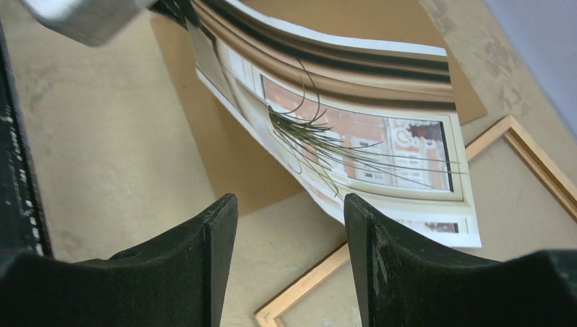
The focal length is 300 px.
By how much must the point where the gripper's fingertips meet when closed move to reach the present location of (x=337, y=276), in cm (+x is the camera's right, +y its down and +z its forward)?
(5.3, 11.2, 19.9)

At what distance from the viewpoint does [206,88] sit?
38.9 cm

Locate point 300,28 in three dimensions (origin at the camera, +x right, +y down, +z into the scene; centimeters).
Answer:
(0.9, -20.5, 43.1)

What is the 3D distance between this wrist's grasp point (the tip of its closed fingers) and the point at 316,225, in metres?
0.220

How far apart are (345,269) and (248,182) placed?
158mm

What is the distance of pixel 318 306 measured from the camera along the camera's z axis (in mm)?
337

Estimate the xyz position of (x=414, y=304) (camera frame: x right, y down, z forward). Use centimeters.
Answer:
(2.6, 3.0, 6.4)

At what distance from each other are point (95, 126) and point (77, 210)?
104 mm

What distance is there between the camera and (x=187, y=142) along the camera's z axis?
0.370 m

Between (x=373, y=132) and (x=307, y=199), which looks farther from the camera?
(x=373, y=132)

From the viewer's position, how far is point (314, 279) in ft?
1.122

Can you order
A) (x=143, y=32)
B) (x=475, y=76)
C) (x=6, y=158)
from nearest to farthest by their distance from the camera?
1. (x=6, y=158)
2. (x=143, y=32)
3. (x=475, y=76)

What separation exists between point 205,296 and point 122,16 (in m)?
0.100

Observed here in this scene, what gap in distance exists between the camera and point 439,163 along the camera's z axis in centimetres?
40.2

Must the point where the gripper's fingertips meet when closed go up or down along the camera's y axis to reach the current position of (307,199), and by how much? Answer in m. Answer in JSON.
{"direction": "down", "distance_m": 0.024}

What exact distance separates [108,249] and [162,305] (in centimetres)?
32.3

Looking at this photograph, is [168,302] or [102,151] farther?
[102,151]

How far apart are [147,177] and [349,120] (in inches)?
10.47

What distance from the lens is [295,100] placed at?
39.7 cm

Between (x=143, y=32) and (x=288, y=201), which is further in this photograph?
(x=143, y=32)

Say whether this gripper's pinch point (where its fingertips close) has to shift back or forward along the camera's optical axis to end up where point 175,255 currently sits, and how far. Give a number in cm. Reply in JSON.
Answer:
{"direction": "back", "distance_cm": 7.7}

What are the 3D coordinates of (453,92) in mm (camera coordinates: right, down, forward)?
(236, -112, 435)

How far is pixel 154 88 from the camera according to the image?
38.4cm

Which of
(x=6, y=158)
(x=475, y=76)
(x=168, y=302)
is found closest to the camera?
(x=168, y=302)

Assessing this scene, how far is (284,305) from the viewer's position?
1.076 feet

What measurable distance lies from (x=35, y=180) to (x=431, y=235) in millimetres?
480

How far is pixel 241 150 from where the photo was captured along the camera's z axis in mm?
372
